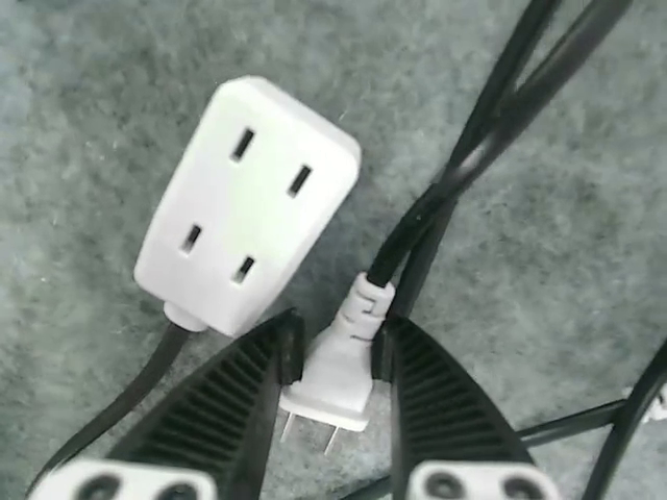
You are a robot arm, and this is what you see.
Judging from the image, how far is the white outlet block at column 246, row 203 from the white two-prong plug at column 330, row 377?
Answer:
49 mm
